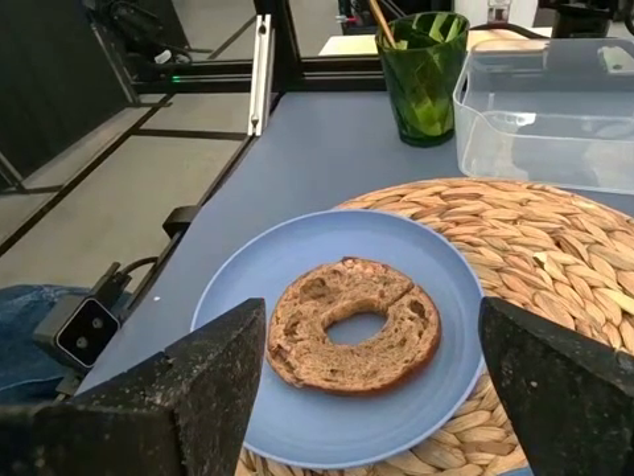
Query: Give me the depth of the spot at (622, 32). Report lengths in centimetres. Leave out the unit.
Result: 45.9
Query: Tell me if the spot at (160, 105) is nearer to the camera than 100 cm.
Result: no
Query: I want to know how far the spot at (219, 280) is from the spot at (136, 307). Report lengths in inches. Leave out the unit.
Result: 4.2
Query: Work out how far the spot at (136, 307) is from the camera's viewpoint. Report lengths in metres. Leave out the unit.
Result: 0.376
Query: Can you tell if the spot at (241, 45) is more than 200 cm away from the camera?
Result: yes
